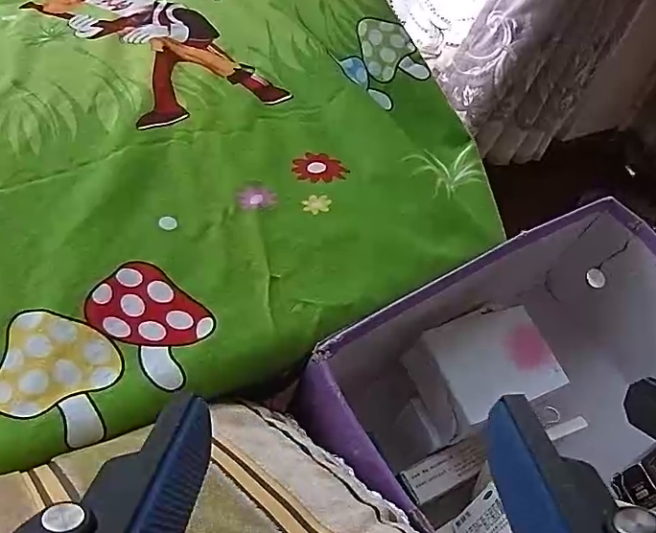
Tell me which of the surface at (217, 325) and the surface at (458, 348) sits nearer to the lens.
surface at (217, 325)
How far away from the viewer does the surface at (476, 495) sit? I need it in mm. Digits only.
346
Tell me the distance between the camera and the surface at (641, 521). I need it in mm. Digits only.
72
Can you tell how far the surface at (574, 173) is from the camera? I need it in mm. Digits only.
1526
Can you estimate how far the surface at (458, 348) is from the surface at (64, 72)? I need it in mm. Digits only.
325
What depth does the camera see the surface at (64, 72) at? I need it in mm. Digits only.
373
